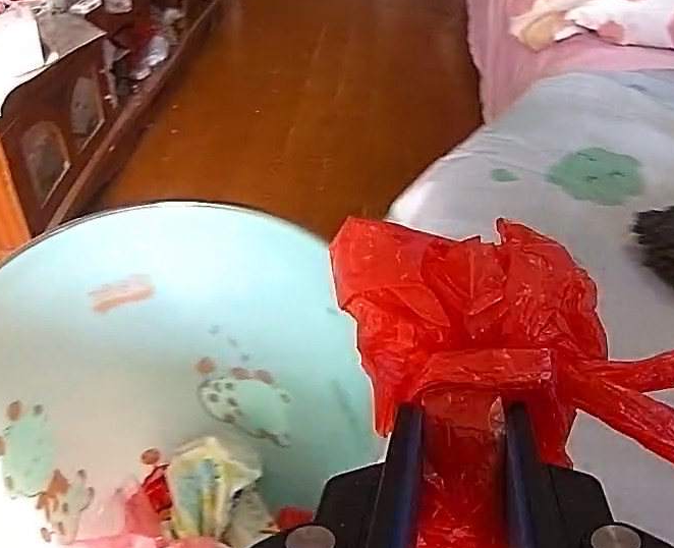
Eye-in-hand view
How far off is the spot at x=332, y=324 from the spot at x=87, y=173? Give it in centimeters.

My estimate is 108.9 centimeters.

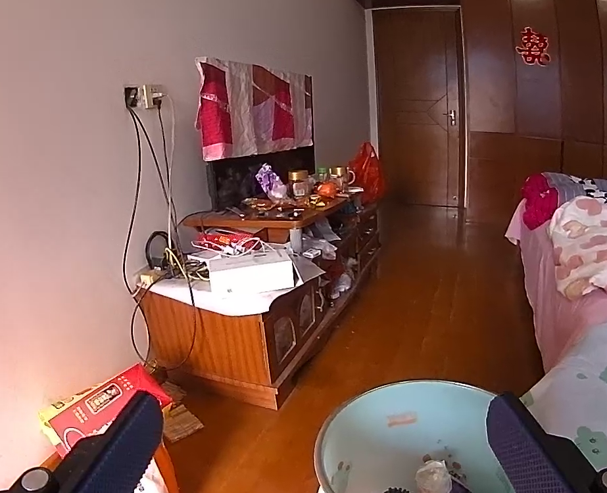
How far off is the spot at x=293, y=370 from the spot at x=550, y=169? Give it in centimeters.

My estimate is 290.3 centimeters.

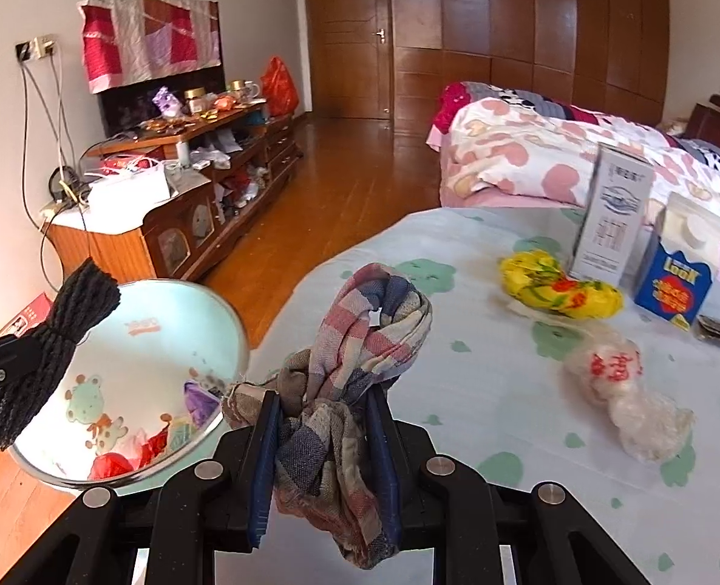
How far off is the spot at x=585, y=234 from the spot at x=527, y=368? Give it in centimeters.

My estimate is 15.4 centimeters.

